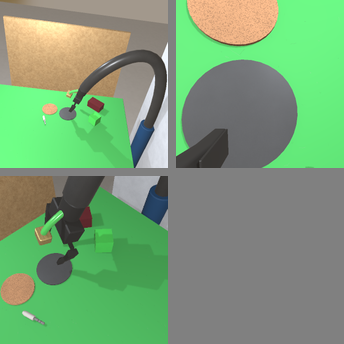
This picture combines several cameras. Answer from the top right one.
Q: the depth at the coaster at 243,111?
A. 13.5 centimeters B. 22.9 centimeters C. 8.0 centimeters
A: A
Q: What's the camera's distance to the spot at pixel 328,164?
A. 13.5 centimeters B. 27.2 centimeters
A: A
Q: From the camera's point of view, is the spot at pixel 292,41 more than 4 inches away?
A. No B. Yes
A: B
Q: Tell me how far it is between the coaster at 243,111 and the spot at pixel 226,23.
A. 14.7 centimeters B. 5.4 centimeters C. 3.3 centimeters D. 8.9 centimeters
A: D
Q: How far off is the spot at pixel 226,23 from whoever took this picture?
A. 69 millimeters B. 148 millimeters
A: B
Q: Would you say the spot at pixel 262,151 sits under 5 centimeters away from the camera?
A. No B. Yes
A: A
